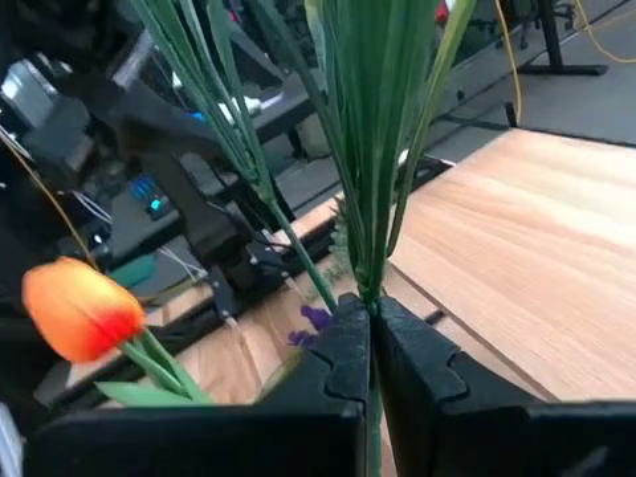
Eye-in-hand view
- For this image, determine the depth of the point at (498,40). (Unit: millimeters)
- ~3946 millimeters
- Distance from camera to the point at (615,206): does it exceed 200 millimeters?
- Yes
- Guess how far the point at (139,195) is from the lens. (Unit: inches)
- ~53.9 inches
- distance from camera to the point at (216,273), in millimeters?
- ~776 millimeters
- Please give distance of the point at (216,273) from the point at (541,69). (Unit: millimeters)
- ~3184 millimeters
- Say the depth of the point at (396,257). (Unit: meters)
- ~0.344 meters
